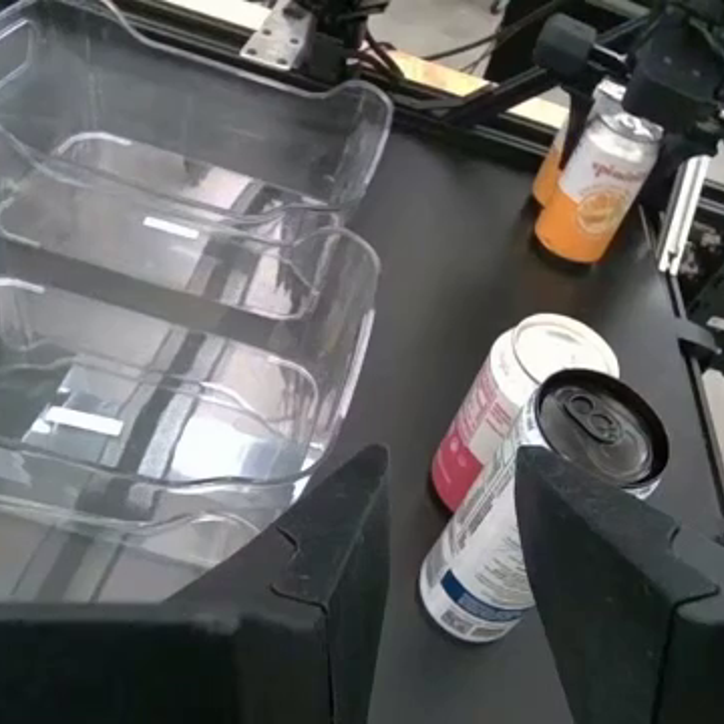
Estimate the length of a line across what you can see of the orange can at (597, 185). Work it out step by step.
True size: about 6.6 cm
Endpoints: (564, 167), (630, 204)
Size in the image = sqrt((630 - 564)^2 + (204 - 167)^2) = 76 px
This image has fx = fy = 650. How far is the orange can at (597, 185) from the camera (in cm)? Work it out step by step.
Distance from the camera = focal length * true size / size in the image = 650 * 6.6 / 76 = 56.4 cm
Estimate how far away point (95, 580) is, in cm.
31.3
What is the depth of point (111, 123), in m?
0.555
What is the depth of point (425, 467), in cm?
41.2
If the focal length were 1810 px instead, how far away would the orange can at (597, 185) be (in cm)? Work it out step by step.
Distance from the camera = focal length * true size / size in the image = 1810 * 6.6 / 76 = 157.2 cm
